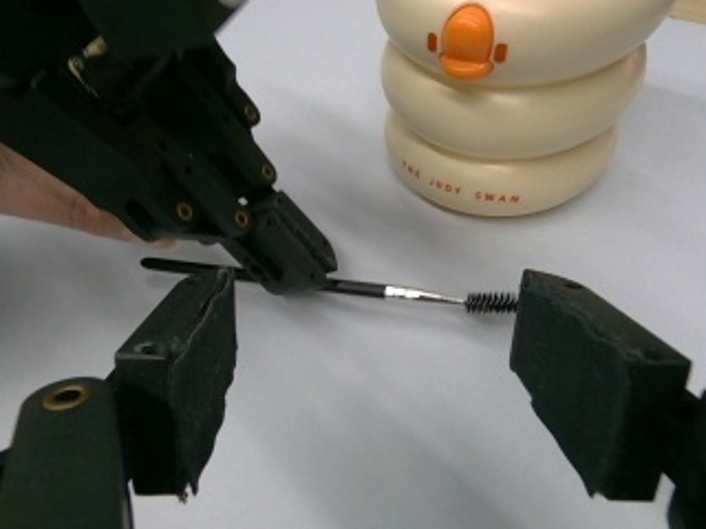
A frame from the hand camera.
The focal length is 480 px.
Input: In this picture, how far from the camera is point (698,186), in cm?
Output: 21.6 centimetres.
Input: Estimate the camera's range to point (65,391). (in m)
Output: 0.064 metres.
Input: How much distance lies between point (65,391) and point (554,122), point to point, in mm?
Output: 168 millimetres.
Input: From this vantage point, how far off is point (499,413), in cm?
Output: 16.4 centimetres.
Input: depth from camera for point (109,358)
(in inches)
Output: 7.7 inches.
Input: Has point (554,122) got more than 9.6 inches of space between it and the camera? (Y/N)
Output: N.
